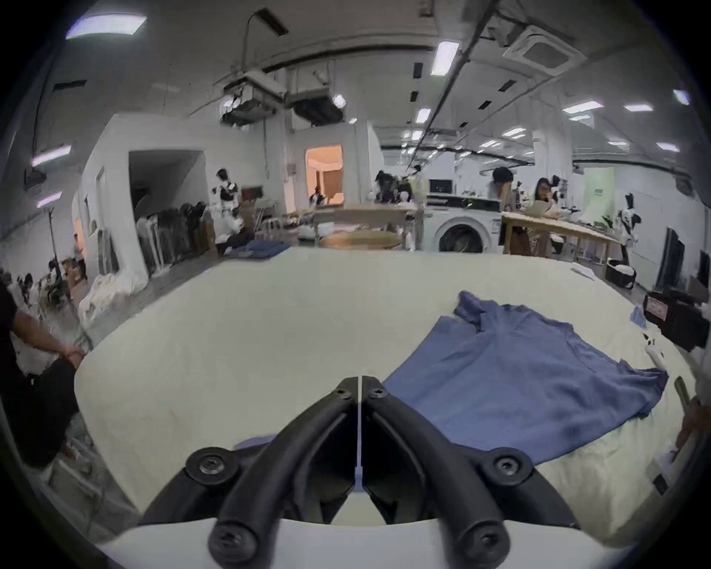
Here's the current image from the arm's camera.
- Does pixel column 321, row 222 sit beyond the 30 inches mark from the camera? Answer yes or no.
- Yes.
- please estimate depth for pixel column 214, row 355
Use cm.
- 34.1 centimeters.
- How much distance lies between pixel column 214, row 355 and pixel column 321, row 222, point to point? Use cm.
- 142.7 centimeters.
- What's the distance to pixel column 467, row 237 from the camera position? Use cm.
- 136.4 centimeters.
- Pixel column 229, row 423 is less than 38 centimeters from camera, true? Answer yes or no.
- Yes.
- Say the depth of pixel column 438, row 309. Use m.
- 0.487 meters.
